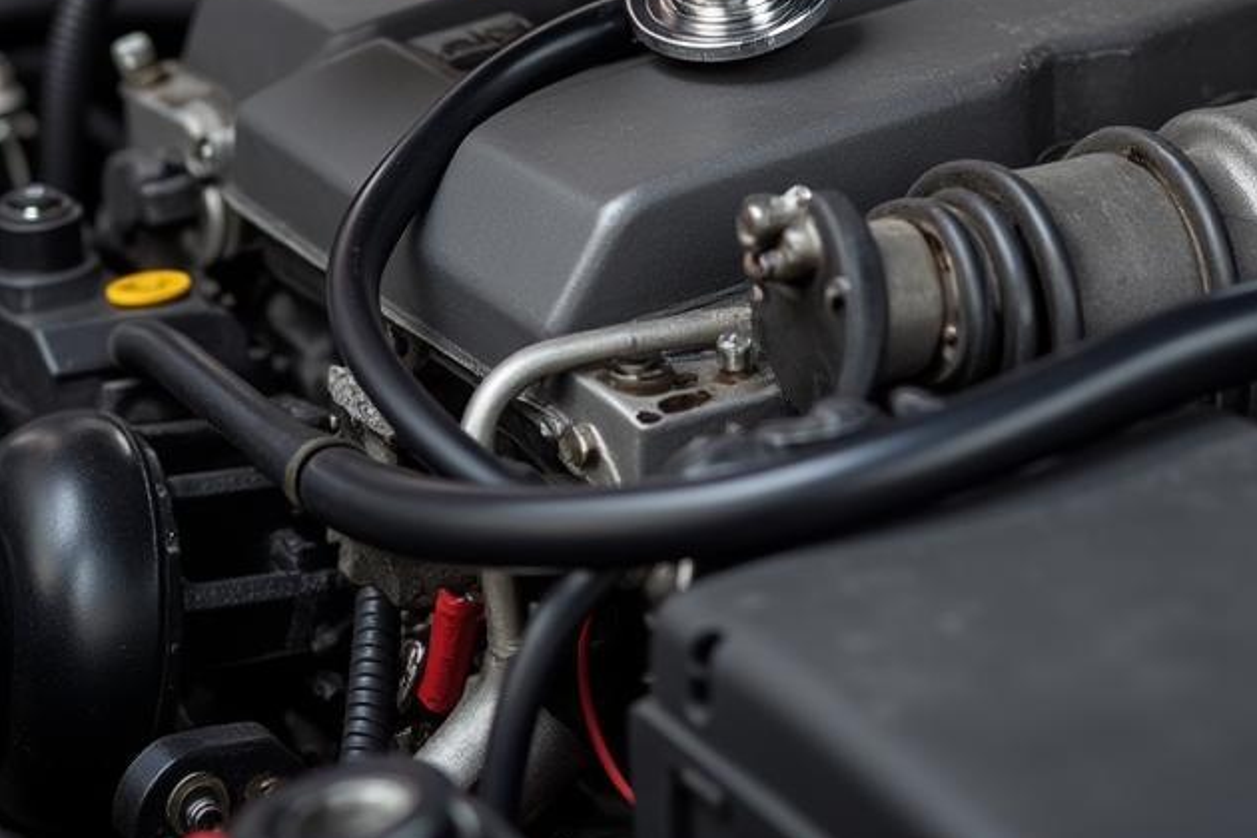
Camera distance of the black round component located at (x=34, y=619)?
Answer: 1.27 m
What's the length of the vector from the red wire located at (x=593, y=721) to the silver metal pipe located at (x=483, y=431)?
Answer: 0.10 m
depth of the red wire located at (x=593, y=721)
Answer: 1.24 m
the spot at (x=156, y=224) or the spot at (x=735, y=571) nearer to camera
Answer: the spot at (x=735, y=571)
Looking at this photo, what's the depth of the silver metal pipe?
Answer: 1.21 m
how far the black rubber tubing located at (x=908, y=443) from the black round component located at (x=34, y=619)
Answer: 0.32 m
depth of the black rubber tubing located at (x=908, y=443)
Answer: 1.11 m
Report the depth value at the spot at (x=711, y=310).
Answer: 1.26 m
